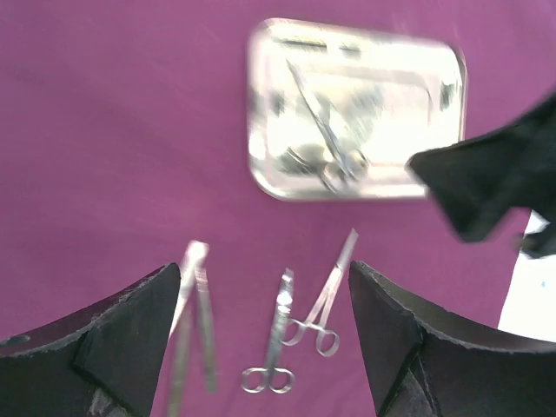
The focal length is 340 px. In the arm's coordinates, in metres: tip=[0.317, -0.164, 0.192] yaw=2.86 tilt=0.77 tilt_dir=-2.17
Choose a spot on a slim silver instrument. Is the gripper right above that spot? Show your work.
Slim silver instrument: at (284, 299)
Going straight down, the gripper lands at: (215, 216)
Error right in the image ≈ 0.069 m
Error up in the image ≈ -0.088 m
Image right, in the arm's axes = (cos(yaw), sin(yaw)) = (cos(2.86), sin(2.86)) = (-0.961, 0.278)
Image up, in the arm's axes = (-sin(yaw), cos(yaw)) = (-0.278, -0.961)
Move = error right × image right + error up × image up = 0.069 × (-0.961, 0.278) + (-0.088) × (-0.278, -0.961) = (-0.042, 0.104) m
Target = tip + move = (0.317, -0.164) + (-0.042, 0.104) = (0.275, -0.060) m
Length of the move = √((-0.042)² + 0.104²) = 0.112 m
Lined up (within 0.02 m)? 0.112 ≥ 0.02, so no
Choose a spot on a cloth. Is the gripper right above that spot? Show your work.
Cloth: at (124, 95)
Going straight down, the gripper lands at: (215, 216)
Error right in the image ≈ -0.073 m
Error up in the image ≈ 0.103 m
Image right, in the arm's axes = (cos(yaw), sin(yaw)) = (cos(2.86), sin(2.86)) = (-0.961, 0.278)
Image up, in the arm's axes = (-sin(yaw), cos(yaw)) = (-0.278, -0.961)
Move = error right × image right + error up × image up = -0.073 × (-0.961, 0.278) + 0.103 × (-0.278, -0.961) = (0.042, -0.119) m
Target = tip + move = (0.317, -0.164) + (0.042, -0.119) = (0.359, -0.283) m
Length of the move = √(0.042² + (-0.119)²) = 0.126 m
Lined up (within 0.02 m)? 0.126 ≥ 0.02, so no
